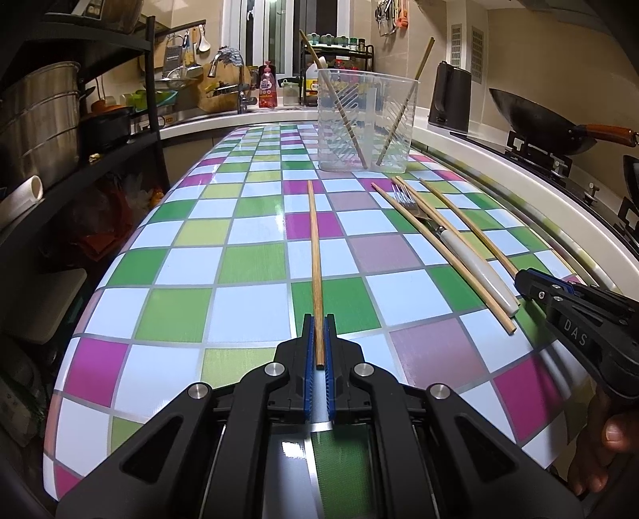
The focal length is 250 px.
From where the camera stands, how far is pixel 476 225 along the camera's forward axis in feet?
0.772

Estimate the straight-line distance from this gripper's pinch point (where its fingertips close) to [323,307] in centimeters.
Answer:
1.6

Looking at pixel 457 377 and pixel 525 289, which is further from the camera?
pixel 525 289

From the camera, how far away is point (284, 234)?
208 millimetres

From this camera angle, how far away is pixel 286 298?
15.0 cm

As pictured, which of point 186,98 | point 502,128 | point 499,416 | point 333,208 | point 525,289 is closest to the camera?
point 499,416

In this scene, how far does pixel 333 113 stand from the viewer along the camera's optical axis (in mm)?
304

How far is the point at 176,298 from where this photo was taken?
5.59 inches

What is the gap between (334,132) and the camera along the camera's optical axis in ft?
1.056

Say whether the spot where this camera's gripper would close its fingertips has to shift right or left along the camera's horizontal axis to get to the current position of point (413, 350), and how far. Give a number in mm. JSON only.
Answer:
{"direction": "right", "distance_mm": 51}

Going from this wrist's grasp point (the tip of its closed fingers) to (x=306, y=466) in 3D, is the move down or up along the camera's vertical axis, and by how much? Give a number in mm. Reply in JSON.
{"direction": "down", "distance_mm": 49}

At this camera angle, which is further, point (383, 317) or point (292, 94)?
point (292, 94)

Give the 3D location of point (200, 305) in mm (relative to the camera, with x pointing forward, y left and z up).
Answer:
(140, 75, -29)

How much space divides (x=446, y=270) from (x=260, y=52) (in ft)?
5.334

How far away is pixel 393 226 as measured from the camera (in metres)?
0.223

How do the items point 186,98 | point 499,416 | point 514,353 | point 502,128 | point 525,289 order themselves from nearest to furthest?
point 499,416, point 514,353, point 525,289, point 502,128, point 186,98

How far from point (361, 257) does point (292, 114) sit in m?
0.810

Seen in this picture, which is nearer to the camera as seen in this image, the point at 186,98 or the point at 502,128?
the point at 502,128

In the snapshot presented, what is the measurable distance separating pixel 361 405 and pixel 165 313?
130 millimetres

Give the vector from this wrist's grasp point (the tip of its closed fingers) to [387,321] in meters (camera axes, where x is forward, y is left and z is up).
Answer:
(0.006, -0.040, -0.002)

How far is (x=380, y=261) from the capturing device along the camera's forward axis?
0.597ft

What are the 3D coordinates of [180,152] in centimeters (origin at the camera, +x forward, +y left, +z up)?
(77.9, 54.5, 41.9)

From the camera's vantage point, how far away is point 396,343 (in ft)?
0.409

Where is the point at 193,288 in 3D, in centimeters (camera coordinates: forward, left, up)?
(15.1, 8.6, -2.0)

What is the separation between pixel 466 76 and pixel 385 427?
3.174 feet

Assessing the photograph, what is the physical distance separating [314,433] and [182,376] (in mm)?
71

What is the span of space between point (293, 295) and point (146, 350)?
9.8 centimetres
